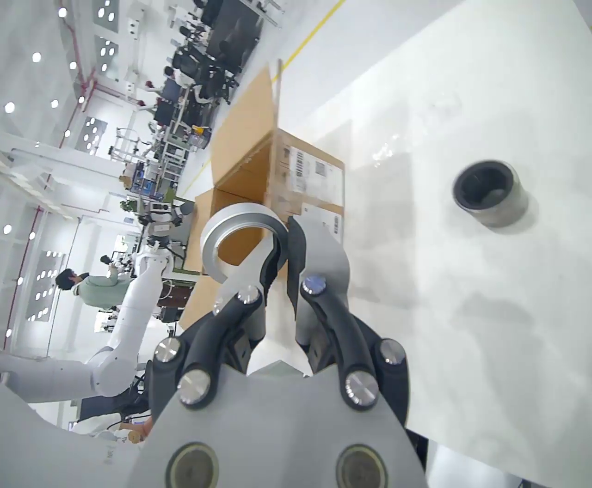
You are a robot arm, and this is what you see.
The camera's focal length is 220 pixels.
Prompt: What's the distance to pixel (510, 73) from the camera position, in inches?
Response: 9.2

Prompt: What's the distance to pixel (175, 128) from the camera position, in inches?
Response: 171.8

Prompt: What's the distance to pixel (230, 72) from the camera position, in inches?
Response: 140.1

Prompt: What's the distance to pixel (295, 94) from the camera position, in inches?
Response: 76.4

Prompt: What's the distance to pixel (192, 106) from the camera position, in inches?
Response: 167.6

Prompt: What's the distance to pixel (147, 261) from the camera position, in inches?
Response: 24.9

